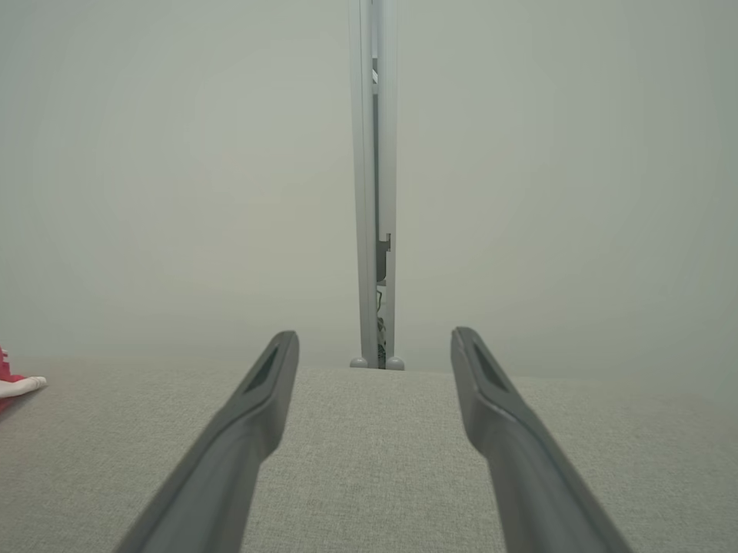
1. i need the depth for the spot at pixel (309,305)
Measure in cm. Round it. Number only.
76
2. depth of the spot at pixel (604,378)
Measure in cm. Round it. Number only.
70
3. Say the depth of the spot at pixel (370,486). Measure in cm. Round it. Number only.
28
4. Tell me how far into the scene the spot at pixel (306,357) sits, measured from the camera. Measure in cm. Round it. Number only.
78
